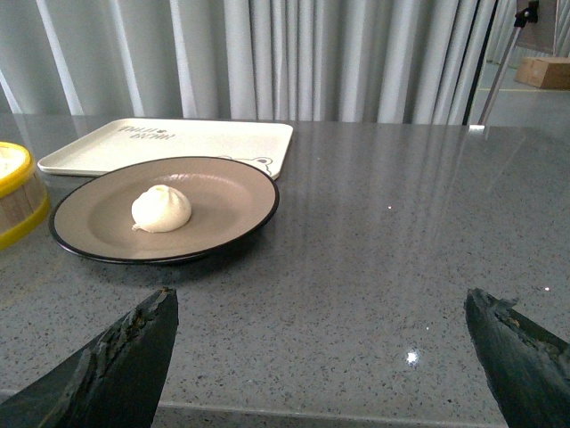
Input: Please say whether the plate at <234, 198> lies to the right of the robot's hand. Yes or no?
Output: No
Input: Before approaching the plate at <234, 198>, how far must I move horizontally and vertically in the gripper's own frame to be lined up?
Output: Left: 0.068 m, down: 0.118 m
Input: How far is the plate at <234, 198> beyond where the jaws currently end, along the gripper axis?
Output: 0.295 m
